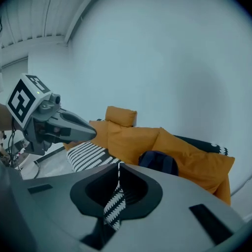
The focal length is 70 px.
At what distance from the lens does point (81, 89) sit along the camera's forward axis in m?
1.15

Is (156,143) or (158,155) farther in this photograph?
(156,143)

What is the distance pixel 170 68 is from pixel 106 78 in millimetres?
631

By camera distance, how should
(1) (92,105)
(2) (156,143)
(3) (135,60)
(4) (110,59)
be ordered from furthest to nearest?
(1) (92,105) → (4) (110,59) → (3) (135,60) → (2) (156,143)

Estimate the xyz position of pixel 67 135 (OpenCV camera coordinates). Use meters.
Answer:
(-0.110, 0.019, 0.116)

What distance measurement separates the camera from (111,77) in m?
0.67

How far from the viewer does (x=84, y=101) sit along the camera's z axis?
3.908ft

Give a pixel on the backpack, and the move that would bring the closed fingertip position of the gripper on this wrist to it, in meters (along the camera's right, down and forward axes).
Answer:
(158, 162), offset (0.176, 0.128, 0.233)

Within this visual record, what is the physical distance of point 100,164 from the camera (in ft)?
2.08

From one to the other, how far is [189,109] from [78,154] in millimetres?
1150

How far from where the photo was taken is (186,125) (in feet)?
1.39

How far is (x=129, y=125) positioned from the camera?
64.7 cm

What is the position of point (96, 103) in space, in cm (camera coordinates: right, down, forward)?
(-42.3, -32.1, 98.8)

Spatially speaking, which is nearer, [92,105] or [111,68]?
[111,68]

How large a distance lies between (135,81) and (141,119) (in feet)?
1.04

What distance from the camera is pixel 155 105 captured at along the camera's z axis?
1.718ft

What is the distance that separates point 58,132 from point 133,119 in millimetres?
581

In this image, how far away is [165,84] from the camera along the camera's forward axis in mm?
425
